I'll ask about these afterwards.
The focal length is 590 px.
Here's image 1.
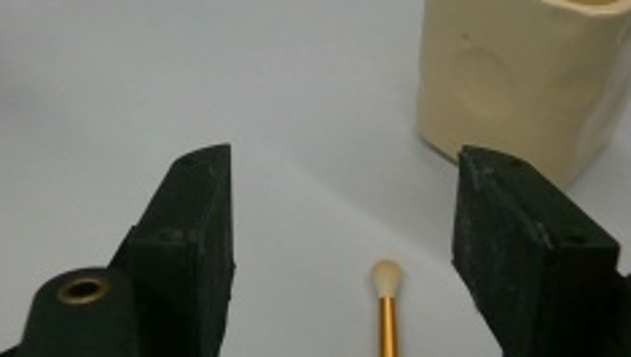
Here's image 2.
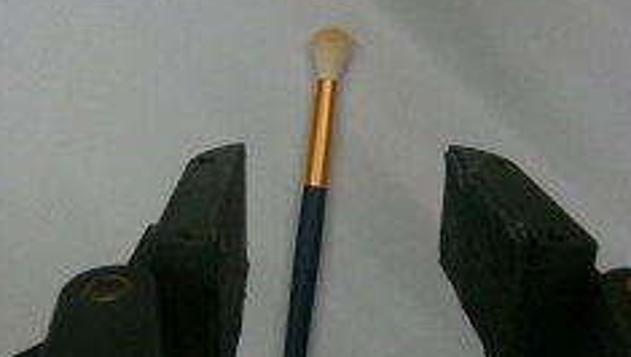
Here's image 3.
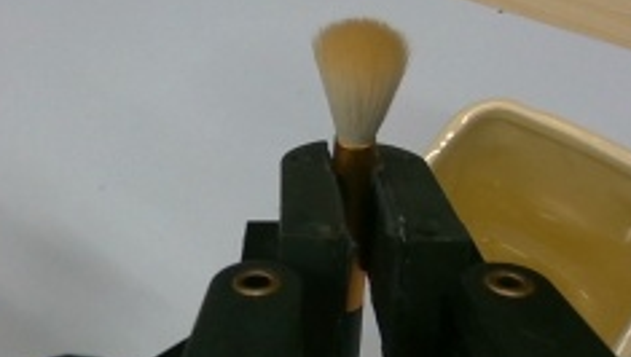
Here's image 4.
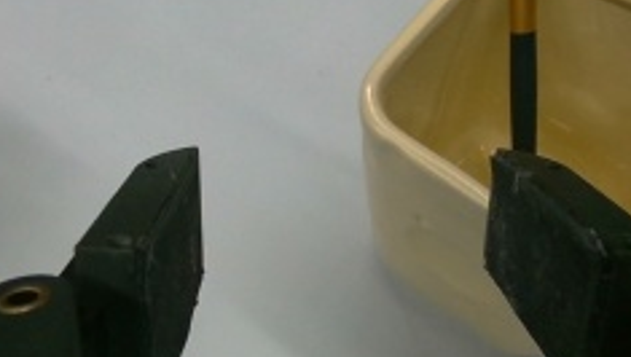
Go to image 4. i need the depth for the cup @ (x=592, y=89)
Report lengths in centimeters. 19.5
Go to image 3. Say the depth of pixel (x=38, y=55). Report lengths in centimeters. 43.7
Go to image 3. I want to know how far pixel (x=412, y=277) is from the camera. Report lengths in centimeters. 7.6
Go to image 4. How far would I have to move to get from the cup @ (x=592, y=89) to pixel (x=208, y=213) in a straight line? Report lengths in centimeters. 16.2
